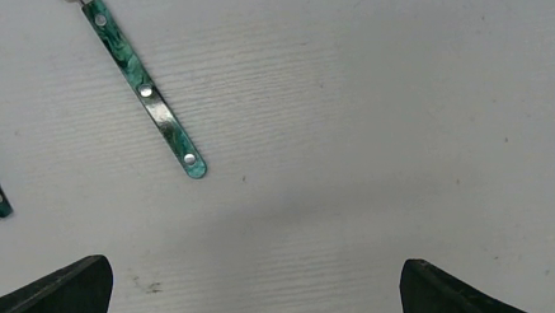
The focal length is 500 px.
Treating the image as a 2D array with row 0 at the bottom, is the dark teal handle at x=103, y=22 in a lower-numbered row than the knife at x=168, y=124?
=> no
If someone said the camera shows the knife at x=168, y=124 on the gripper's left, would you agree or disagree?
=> agree
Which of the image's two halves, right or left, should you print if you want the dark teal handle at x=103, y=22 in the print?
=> left
